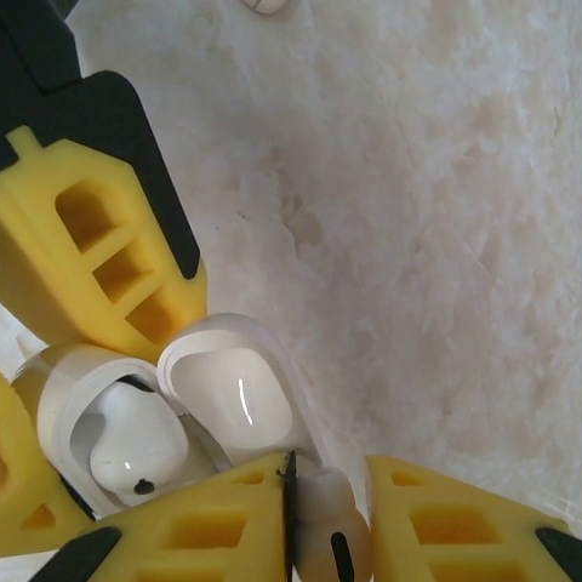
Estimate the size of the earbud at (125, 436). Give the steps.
Actual size ≈ 1.9 cm
Edges: (94, 400), (168, 484)
Apparent size = sqrt((168 - 94)^2 + (484 - 400)^2) = 112 px
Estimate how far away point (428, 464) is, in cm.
42.8
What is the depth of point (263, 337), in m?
0.081
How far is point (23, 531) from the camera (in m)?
0.075
